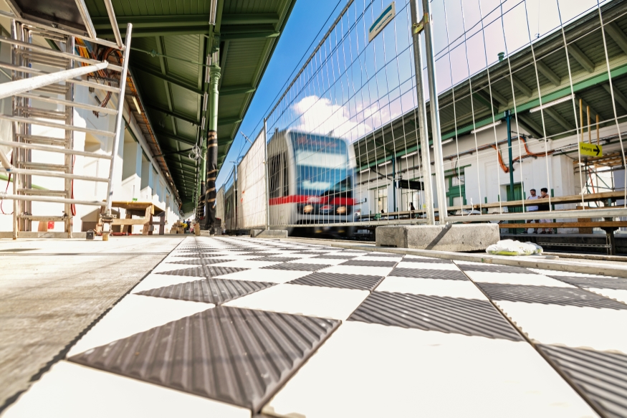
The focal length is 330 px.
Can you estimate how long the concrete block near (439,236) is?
0.68 m.
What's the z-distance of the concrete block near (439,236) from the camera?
1.79 m.
